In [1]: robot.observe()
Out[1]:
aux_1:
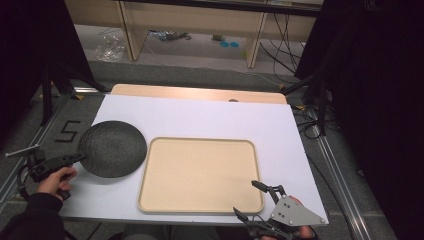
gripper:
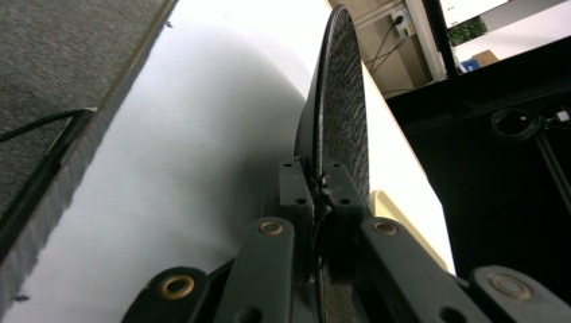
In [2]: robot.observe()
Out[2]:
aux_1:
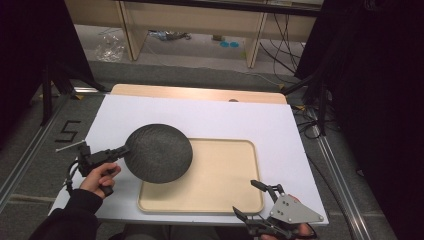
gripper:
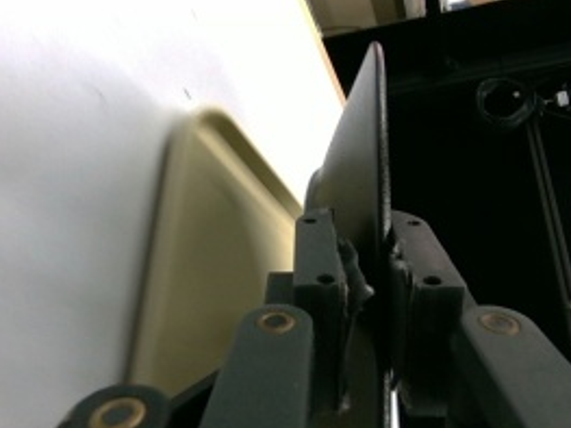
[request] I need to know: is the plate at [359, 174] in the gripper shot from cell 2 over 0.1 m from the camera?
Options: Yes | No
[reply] Yes
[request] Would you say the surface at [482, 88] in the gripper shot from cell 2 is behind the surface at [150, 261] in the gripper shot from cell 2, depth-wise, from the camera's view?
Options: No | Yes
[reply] Yes
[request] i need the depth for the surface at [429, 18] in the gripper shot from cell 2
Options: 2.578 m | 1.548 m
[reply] 1.548 m
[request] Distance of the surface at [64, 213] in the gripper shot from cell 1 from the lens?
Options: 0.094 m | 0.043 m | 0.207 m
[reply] 0.094 m
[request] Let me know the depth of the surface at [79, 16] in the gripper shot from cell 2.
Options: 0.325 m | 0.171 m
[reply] 0.171 m
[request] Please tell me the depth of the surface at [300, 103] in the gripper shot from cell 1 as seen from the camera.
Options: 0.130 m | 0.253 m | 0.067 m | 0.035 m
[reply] 0.253 m
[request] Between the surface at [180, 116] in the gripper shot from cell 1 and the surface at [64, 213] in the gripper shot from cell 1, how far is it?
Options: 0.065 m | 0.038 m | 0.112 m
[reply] 0.065 m
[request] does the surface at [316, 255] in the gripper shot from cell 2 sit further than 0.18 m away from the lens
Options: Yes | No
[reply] No
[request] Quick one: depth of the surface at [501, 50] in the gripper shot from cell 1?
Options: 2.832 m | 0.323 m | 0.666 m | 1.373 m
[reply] 2.832 m
